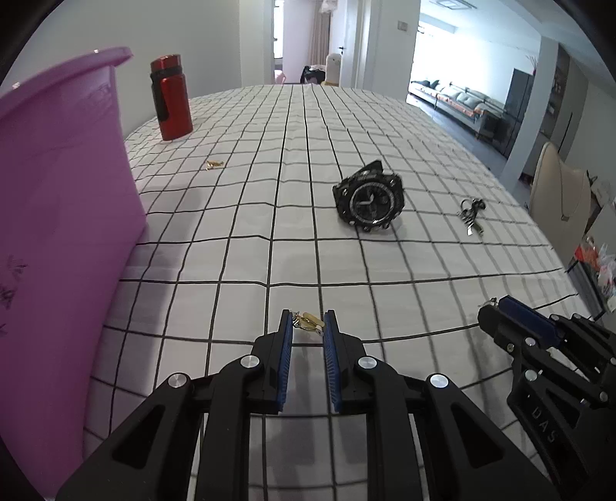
Tell me the distance from the viewpoint to pixel (221, 306). [inches]
around 6.4 inches
Estimate how far from the lens pixel (440, 338) is. [inches]
around 5.9 inches
Looking at this photo, what's the depth of pixel (313, 255) in inches?
around 7.8 inches
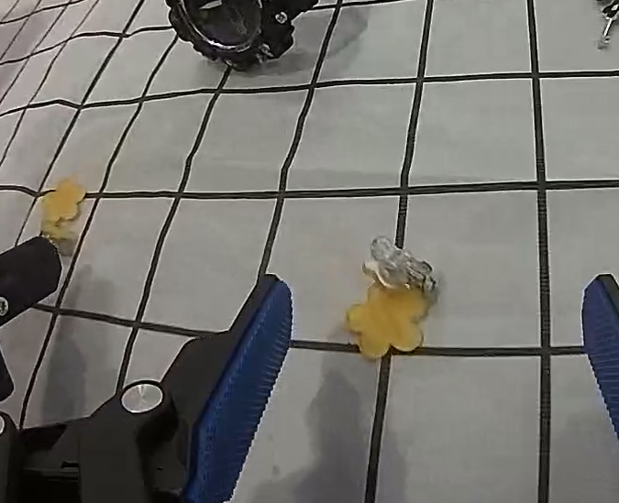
Tell me the distance from the viewpoint to pixel (465, 349). [inches]
around 5.3 inches
Estimate how far from the lens pixel (366, 414) is. [inches]
around 5.3 inches
Looking at this photo, what's the depth of pixel (113, 92) in inches?
around 9.3 inches
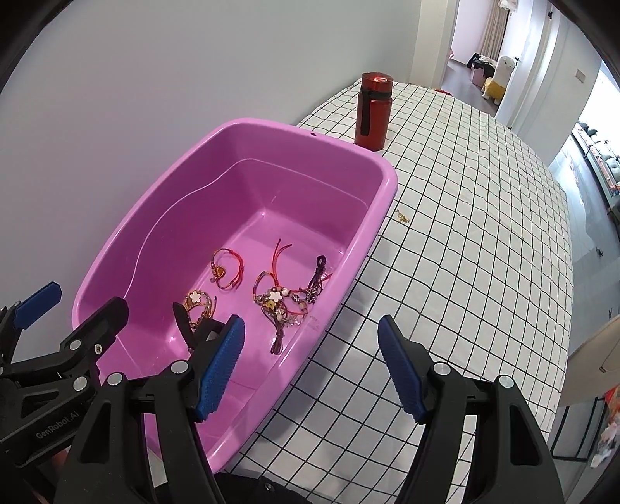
Tell me the distance from the viewpoint to pixel (372, 268). [inches]
around 14.9 inches
Estimate how far from the lens pixel (417, 385) is. [inches]
around 2.7 inches
Looking at this photo, what's the depth of pixel (198, 76) in inches?
around 10.3 inches
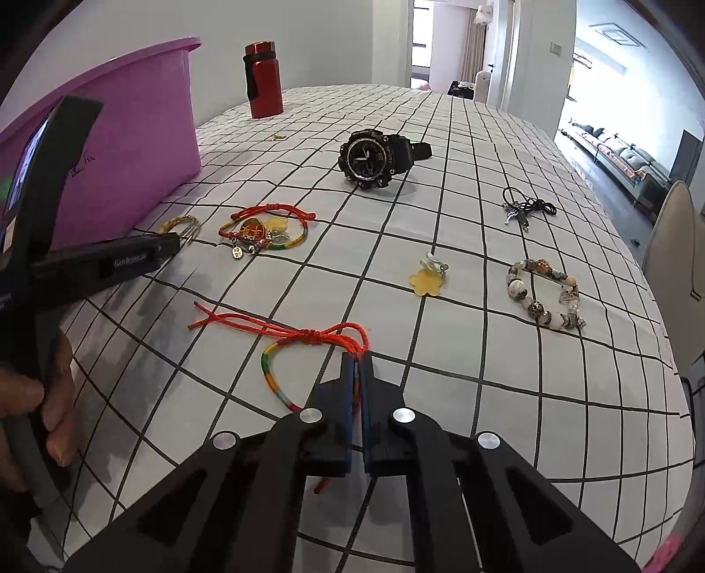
Tell me the distance from the viewpoint to pixel (438, 80). [inches]
around 155.1 inches
Estimate how far from the lens pixel (275, 126) is. [inches]
around 15.8 inches
Looking at this photo, what's the depth of pixel (476, 107) in inches?
around 24.0 inches
